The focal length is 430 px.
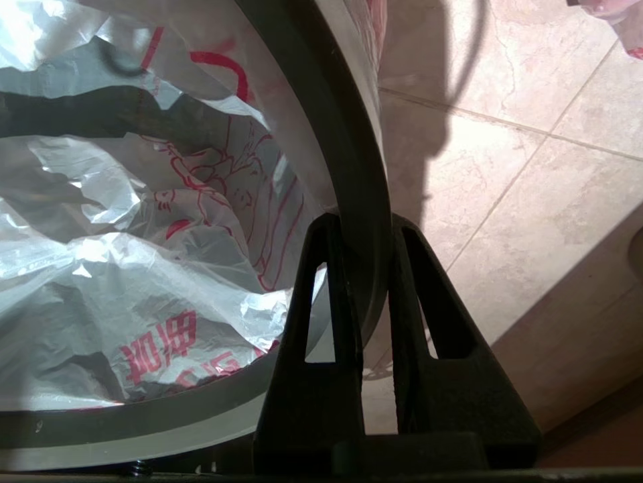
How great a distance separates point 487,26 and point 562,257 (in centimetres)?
34.8

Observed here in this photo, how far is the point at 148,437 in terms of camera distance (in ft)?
0.622

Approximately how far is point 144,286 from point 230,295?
43 millimetres

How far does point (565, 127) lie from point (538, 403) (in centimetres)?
72.3

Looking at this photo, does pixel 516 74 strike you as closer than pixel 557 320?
Yes

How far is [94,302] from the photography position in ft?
0.681

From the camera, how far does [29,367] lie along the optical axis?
0.202 meters

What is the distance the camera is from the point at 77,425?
198 millimetres

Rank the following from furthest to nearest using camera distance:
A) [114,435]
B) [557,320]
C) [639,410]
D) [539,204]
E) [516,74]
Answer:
[639,410] > [557,320] > [539,204] > [516,74] > [114,435]

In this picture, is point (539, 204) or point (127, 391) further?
point (539, 204)

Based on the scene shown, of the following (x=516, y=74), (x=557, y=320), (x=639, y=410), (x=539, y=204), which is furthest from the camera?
(x=639, y=410)

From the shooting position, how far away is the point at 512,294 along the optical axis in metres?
0.629

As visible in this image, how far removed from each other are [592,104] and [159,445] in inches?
17.76

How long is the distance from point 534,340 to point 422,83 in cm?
53.8

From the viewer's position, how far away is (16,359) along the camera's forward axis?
20.2 cm

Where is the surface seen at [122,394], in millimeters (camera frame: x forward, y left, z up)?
(204, 93, -72)

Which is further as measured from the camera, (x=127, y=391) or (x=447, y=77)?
(x=447, y=77)

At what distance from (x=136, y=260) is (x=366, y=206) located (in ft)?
0.457

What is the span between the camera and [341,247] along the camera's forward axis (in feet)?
0.376

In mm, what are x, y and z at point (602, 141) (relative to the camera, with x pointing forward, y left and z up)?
(439, -289, 103)

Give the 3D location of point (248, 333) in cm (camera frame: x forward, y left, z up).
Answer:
(19.3, 3.3, -4.0)

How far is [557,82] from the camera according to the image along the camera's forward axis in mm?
389

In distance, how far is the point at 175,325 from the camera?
0.202 meters
